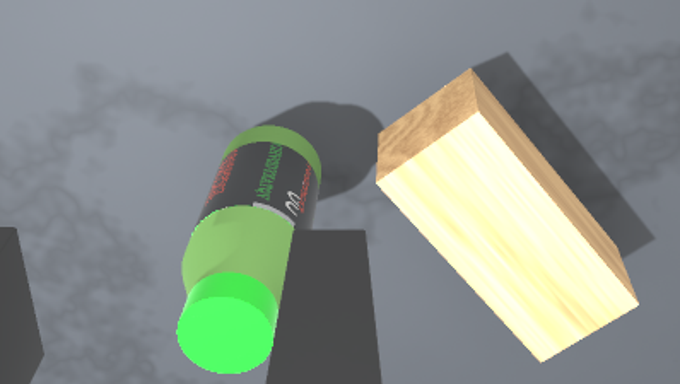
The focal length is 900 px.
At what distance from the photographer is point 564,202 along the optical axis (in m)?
0.351

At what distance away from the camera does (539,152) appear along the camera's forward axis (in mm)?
368

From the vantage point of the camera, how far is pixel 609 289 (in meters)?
0.352

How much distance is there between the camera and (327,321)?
0.251 ft

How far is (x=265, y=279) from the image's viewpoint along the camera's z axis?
0.975 feet

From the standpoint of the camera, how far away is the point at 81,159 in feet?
1.266
